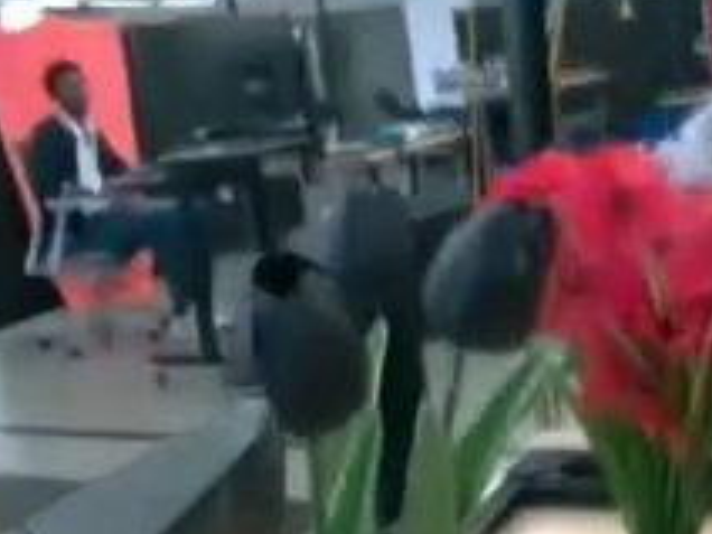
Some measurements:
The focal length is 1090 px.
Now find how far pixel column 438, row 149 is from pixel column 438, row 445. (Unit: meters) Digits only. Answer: 4.83
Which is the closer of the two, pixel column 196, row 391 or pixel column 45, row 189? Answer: pixel column 196, row 391
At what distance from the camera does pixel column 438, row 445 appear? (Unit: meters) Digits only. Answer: 0.30
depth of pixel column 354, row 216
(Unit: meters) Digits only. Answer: 0.37
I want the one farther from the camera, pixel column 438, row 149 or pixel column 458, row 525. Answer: pixel column 438, row 149
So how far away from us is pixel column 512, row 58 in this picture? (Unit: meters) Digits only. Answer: 1.25
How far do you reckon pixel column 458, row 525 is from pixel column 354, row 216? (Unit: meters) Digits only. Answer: 0.11
